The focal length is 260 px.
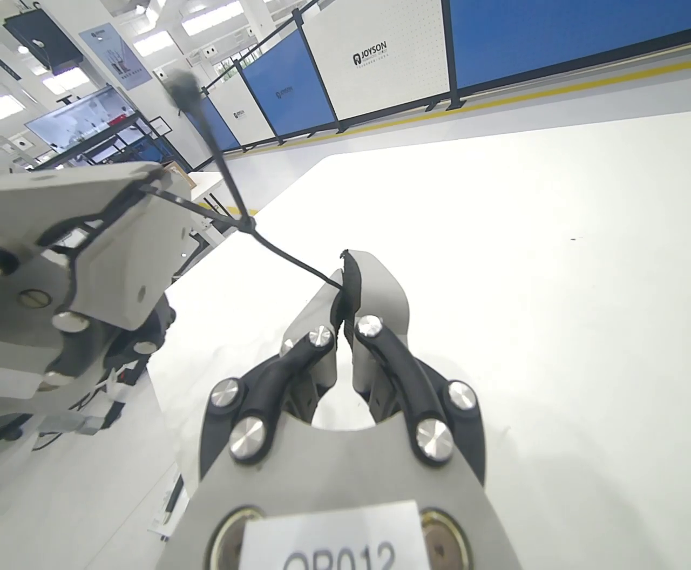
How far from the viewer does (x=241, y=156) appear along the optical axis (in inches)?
150.11

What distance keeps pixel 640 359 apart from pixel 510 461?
0.104m

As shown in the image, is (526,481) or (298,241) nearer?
(526,481)

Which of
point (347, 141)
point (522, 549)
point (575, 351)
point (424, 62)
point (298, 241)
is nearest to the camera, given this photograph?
point (522, 549)

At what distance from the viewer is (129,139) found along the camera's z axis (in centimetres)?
332.2

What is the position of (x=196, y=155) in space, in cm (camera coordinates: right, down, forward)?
(-277.7, -208.6, 434.4)

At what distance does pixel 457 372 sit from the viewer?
0.610 feet

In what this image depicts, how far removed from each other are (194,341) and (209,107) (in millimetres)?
4828

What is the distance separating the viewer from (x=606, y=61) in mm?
1406

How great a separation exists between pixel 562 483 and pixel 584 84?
2154 millimetres

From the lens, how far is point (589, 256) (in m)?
0.206

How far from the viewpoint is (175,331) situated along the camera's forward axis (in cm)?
36.3

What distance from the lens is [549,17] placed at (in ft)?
4.627

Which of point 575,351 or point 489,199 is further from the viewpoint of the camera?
point 489,199

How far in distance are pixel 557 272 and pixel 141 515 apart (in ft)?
4.488

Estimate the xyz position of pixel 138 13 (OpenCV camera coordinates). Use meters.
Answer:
(-3.176, -3.846, 3.555)

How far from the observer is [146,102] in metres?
3.800

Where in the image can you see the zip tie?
(249,223)
